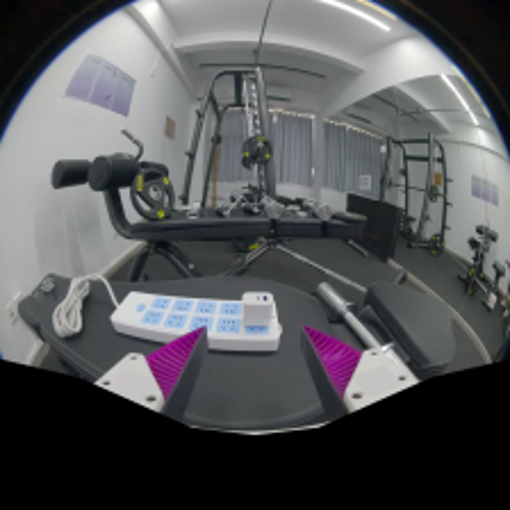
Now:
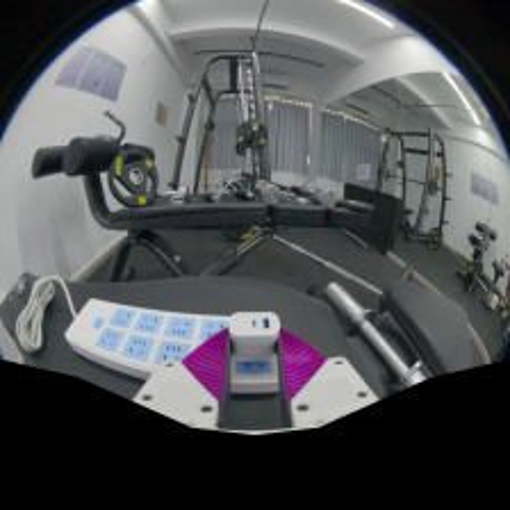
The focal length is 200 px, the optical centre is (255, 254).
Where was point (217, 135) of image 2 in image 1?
[224, 148]
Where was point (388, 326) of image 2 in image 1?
[369, 317]
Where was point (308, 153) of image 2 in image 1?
[312, 165]
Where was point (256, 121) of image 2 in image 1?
[261, 137]
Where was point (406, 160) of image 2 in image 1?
[408, 168]
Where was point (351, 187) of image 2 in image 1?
[354, 198]
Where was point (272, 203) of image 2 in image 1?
[274, 217]
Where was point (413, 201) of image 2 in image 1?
[415, 208]
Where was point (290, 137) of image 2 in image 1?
[294, 149]
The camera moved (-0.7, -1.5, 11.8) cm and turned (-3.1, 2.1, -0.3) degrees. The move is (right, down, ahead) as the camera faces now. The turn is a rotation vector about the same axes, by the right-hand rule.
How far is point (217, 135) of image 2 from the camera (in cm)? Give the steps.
In image 1: (224, 148)
Lens distortion: too large to triangulate
Depth: about 394.1 cm
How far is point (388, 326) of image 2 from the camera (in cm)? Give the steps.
In image 1: (369, 317)
Lens distortion: too large to triangulate
Depth: about 32.3 cm
